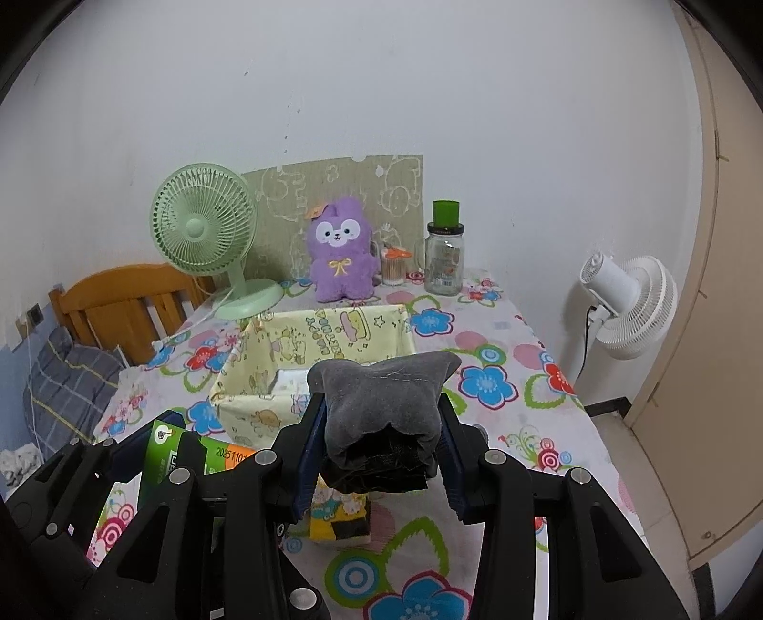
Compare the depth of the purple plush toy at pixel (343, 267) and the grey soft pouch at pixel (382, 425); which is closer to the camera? The grey soft pouch.
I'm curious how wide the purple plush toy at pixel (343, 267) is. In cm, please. 12.4 cm.
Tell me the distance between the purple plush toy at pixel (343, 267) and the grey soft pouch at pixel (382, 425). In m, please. 0.497 m.
